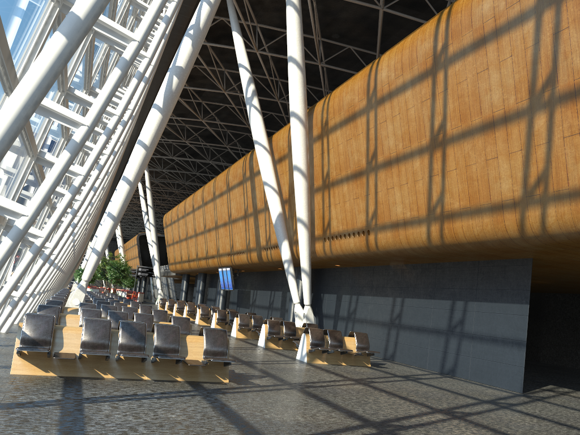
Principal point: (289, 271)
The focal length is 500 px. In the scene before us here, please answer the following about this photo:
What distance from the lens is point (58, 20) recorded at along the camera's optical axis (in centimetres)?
565

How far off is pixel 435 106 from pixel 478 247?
10.7 ft

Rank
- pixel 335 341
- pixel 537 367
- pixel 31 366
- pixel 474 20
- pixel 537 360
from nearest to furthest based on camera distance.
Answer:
pixel 31 366
pixel 474 20
pixel 335 341
pixel 537 367
pixel 537 360

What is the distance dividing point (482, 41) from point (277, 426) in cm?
833

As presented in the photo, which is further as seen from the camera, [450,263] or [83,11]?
[450,263]

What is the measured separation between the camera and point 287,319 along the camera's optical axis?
70.8 feet

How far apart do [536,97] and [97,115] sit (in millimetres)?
7368

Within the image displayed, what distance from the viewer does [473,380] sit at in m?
12.4

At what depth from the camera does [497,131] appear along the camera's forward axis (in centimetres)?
961

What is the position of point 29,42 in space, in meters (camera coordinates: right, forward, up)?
(-2.59, 4.98, 2.29)

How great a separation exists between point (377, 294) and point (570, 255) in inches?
281

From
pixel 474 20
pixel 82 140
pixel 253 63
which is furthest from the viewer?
pixel 253 63

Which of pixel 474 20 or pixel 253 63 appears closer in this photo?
pixel 474 20

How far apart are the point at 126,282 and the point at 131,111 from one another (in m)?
47.3

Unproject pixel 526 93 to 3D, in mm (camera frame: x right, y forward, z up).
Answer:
(4229, 8929, 3193)

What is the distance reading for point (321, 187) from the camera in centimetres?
1643

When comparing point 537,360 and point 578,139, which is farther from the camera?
point 537,360

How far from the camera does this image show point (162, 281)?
193 feet

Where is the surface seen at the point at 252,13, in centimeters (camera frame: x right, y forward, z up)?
(-203, 2690, 1392)

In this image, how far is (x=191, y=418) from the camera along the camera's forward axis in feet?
18.7

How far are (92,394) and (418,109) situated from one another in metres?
9.28

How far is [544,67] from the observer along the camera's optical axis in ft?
28.0

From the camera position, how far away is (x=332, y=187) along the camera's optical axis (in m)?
15.8
